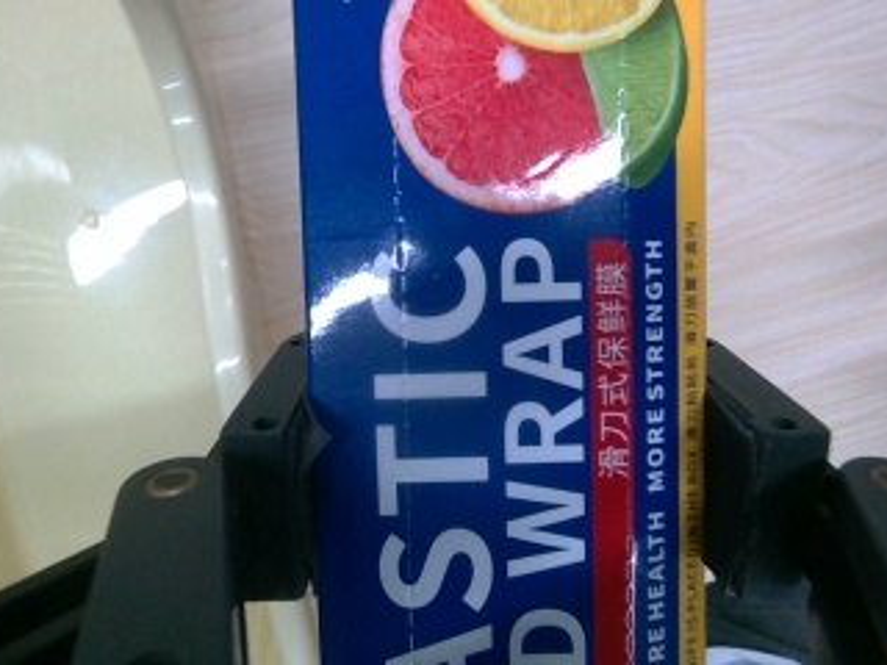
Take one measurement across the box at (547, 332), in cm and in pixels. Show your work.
Physical span ≈ 5.2 cm
Opposite edges: (309, 332), (702, 332)
Span in pixels = 702 − 309 = 393 px
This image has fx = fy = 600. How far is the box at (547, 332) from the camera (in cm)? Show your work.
Distance = focal length × physical span ÷ span in pixels = 600 × 5.2 ÷ 393 = 7.9 cm
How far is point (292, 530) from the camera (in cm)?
7.3
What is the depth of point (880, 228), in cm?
36.2
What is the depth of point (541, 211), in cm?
7.8
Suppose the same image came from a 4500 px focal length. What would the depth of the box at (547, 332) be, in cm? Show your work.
Distance = focal length × physical span ÷ span in pixels = 4500 × 5.2 ÷ 393 = 59.5 cm
